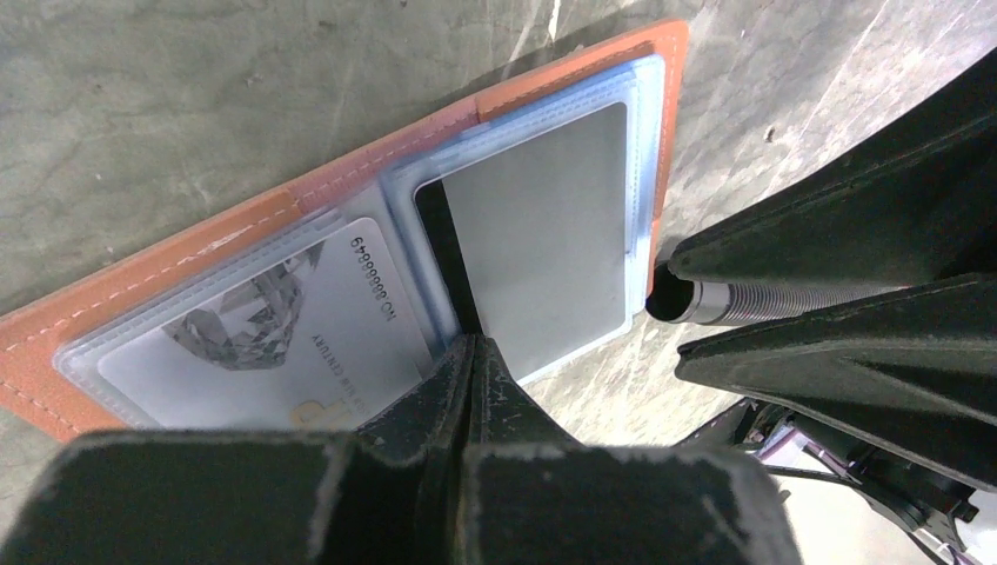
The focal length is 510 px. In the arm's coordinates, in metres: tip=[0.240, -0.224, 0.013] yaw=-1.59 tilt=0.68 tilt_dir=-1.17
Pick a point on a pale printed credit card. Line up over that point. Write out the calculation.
Pale printed credit card: pixel (295, 353)
Spot straight below the gripper: (464, 333)
Offset right in the image ~ -0.049 m
Offset up in the image ~ 0.026 m, after correcting for the viewing angle (in raw pixels, the point is below the landing spot)
Image right, in the arm's axes = (cos(yaw), sin(yaw)) = (cos(-1.59), sin(-1.59)) = (-0.019, -1.000)
Image up, in the arm's axes = (-sin(yaw), cos(yaw)) = (1.000, -0.019)
Move = offset right * image right + offset up * image up = -0.049 * (-0.019, -1.000) + 0.026 * (1.000, -0.019) = (0.027, 0.049) m
Goal = tip + move = (0.240, -0.224) + (0.027, 0.049) = (0.267, -0.175) m
Distance to move = sqrt(0.027**2 + 0.049**2) = 0.056 m
Lined up already (within 0.02 m)? 0.056 >= 0.02, so no
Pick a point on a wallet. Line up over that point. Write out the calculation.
Wallet: pixel (472, 228)
Spot straight below the gripper: (464, 333)
Offset right in the image ~ -0.003 m
Offset up in the image ~ 0.041 m
Image right, in the arm's axes = (cos(yaw), sin(yaw)) = (cos(-1.59), sin(-1.59)) = (-0.019, -1.000)
Image up, in the arm's axes = (-sin(yaw), cos(yaw)) = (1.000, -0.019)
Move = offset right * image right + offset up * image up = -0.003 * (-0.019, -1.000) + 0.041 * (1.000, -0.019) = (0.041, 0.002) m
Goal = tip + move = (0.240, -0.224) + (0.041, 0.002) = (0.281, -0.222) m
Distance to move = sqrt(0.041**2 + 0.002**2) = 0.041 m
Lined up already (within 0.02 m)? 0.041 >= 0.02, so no
